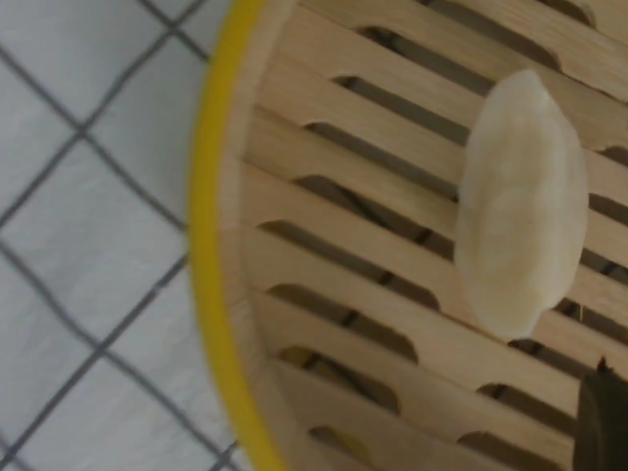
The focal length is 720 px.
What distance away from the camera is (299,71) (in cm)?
19.7

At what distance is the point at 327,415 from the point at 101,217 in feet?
0.309

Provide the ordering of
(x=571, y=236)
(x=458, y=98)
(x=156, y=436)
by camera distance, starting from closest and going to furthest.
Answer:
(x=571, y=236), (x=458, y=98), (x=156, y=436)

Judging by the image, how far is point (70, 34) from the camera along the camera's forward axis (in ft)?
0.768

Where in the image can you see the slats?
[366, 187]

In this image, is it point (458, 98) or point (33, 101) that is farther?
point (33, 101)

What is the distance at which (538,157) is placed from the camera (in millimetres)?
170

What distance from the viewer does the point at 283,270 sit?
19.5 centimetres

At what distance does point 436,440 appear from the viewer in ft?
0.621

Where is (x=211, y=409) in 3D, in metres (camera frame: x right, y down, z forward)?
(-0.031, 0.053, 0.226)

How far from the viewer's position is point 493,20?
0.193 m

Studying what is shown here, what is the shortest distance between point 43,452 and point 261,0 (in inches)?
5.85

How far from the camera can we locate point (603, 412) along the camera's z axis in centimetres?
9.2

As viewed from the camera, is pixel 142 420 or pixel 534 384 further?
pixel 142 420

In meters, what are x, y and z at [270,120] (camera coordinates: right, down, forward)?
(-0.011, -0.031, 0.197)

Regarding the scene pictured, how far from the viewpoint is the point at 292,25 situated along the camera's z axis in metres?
0.197

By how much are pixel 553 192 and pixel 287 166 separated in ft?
0.230
